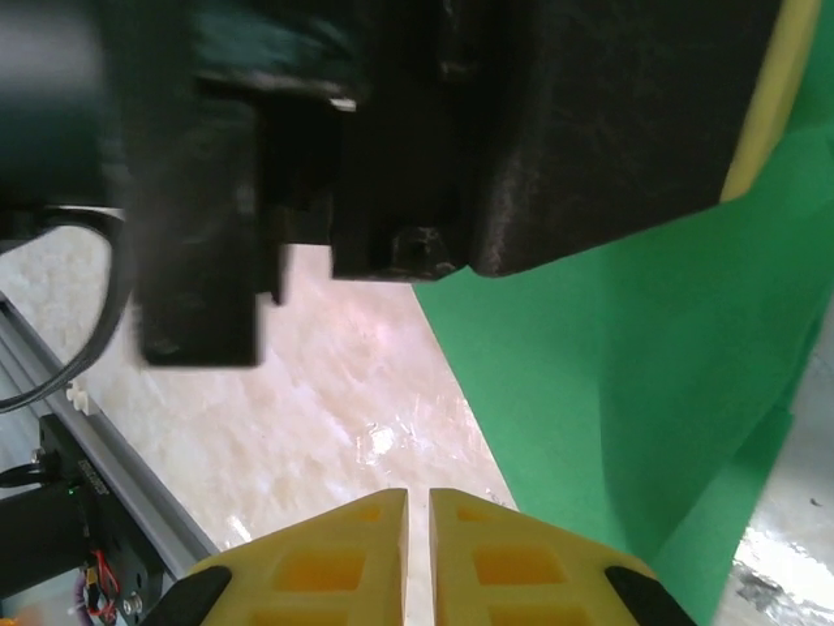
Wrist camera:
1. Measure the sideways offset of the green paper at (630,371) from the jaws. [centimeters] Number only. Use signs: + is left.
-5.0
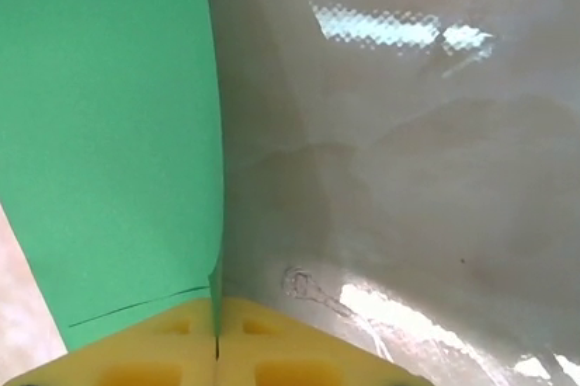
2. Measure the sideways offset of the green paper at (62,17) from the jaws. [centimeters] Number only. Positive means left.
+3.6
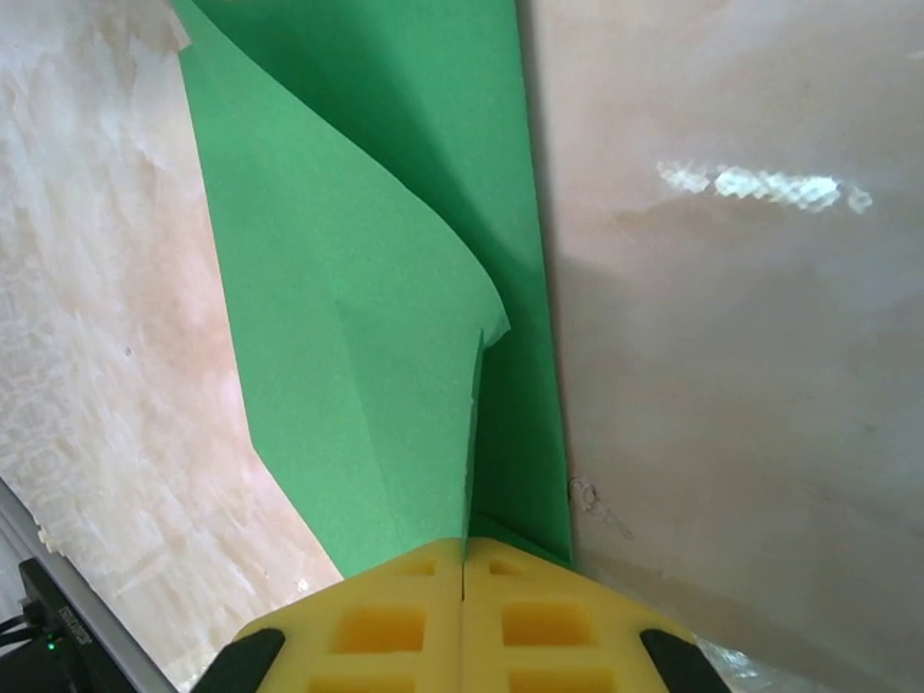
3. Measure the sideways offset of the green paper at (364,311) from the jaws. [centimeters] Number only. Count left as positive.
+1.8
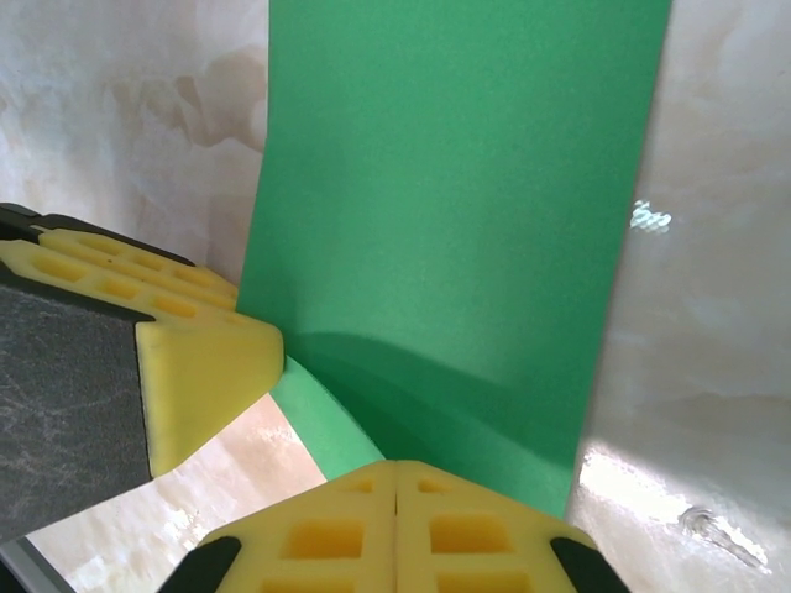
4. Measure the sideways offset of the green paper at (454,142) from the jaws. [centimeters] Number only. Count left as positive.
-1.2
